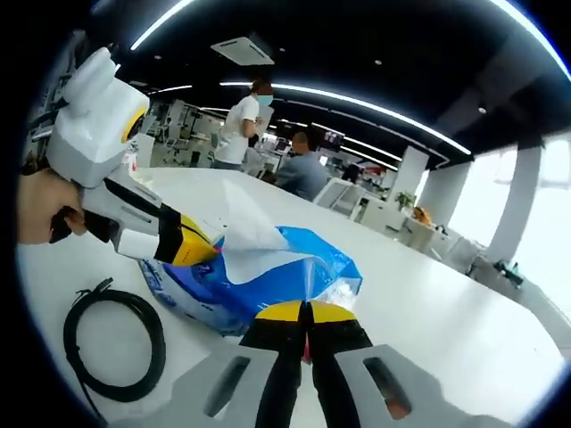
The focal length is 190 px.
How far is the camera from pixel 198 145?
4291 millimetres

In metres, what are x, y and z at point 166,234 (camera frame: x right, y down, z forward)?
(-0.099, 0.012, 0.111)

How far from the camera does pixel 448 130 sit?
2683 mm

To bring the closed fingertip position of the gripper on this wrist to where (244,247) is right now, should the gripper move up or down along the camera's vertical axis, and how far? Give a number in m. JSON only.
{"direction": "up", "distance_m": 0.032}

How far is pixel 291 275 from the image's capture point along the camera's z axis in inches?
5.14

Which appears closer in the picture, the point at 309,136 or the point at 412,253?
the point at 412,253

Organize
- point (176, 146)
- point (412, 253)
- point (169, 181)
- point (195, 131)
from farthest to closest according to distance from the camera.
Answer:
point (195, 131), point (176, 146), point (412, 253), point (169, 181)

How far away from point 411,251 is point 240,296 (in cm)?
81.5

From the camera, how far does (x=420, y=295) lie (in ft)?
1.25

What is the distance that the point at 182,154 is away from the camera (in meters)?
3.97

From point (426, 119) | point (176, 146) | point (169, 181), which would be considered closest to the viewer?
point (169, 181)

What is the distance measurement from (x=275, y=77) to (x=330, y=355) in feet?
15.93

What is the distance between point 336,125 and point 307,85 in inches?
76.08

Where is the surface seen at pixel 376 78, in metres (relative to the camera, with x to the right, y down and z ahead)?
(1.250, -2.339, 2.381)

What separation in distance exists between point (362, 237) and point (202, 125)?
543.4cm

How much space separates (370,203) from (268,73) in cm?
364.8

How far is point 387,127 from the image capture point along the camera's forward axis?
14.473ft

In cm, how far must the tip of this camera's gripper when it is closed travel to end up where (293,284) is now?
1.9

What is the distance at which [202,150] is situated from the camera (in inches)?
168.40

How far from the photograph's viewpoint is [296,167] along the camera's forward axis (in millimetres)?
1408

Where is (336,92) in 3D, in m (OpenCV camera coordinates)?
(0.744, -2.741, 3.445)

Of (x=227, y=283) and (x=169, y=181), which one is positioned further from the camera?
(x=169, y=181)

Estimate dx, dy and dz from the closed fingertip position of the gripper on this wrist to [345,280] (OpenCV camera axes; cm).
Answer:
(2.7, 0.1, 3.2)

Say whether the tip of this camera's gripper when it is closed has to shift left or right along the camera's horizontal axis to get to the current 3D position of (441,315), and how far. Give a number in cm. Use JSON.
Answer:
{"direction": "right", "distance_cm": 31.1}

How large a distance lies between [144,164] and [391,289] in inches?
90.83

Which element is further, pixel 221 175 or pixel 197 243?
pixel 221 175

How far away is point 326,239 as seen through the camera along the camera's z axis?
52.7cm
